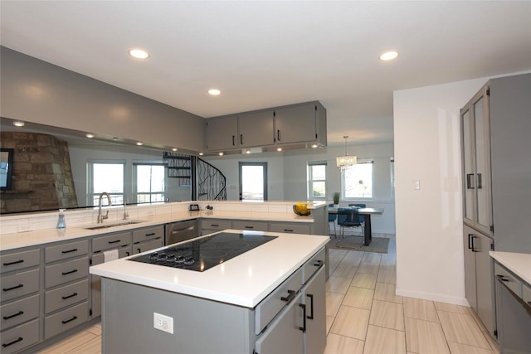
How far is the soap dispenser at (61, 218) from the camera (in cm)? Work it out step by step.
Edge pixels: (61, 209), (61, 228)
Actual span ≈ 19.7 cm
Span in the image = 228 - 209 = 19 px
Focal length ≈ 270 px
Depth = focal length × actual span / span in the image = 270 × 19.7 / 19 = 279.9 cm
